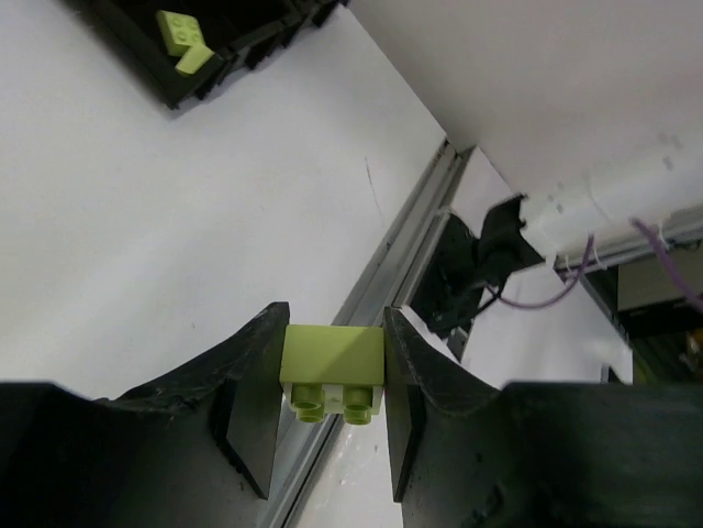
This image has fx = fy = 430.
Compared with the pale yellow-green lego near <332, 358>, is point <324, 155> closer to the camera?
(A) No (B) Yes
A
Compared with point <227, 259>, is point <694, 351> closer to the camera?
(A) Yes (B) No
B
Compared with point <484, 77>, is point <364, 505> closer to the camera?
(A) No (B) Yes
B
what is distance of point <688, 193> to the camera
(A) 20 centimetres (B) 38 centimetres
B
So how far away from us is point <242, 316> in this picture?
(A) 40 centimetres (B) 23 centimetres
A
